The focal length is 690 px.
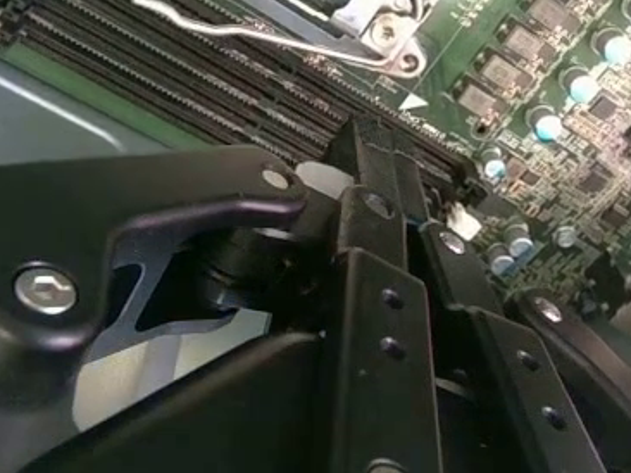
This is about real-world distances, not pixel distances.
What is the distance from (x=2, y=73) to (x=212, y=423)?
0.522 ft

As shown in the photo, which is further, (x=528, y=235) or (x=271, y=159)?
(x=528, y=235)

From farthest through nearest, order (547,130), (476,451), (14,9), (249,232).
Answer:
1. (547,130)
2. (14,9)
3. (249,232)
4. (476,451)

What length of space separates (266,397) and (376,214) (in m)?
0.049

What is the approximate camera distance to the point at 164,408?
0.230ft

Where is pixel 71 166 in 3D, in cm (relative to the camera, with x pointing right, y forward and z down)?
(-3.2, 8.9, -0.9)

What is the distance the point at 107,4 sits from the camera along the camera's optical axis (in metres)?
0.184

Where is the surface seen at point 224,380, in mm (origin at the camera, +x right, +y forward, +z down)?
(-10, 77, 16)

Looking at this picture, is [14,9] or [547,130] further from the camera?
[547,130]

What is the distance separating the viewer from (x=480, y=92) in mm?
194

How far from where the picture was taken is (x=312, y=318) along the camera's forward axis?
98 mm

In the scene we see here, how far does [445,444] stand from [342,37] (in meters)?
0.136

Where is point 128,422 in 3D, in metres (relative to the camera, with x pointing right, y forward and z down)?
(-0.018, 0.067, 0.018)

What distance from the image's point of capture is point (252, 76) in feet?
0.645

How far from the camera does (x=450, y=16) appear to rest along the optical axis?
0.617ft

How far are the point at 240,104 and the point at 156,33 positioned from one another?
3.1cm

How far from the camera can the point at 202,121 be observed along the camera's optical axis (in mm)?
205

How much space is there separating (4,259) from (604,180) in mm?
195

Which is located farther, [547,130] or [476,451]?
[547,130]

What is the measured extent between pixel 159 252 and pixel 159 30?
0.372 ft

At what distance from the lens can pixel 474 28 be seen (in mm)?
190

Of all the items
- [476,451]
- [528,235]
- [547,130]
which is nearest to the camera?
[476,451]

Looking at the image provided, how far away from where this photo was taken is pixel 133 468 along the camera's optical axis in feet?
0.204
